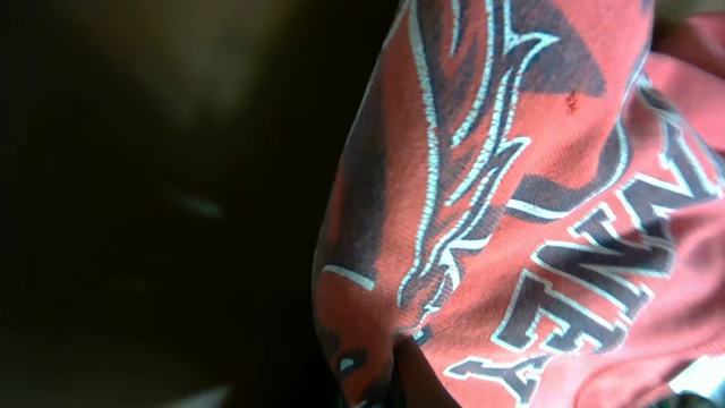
How far into the scene is the spot at pixel <410, 363>, counting from the camera in centimetres?
6.8 cm.

distance camera the spot at pixel <381, 312>
In centimetres, please.
7.6 cm.

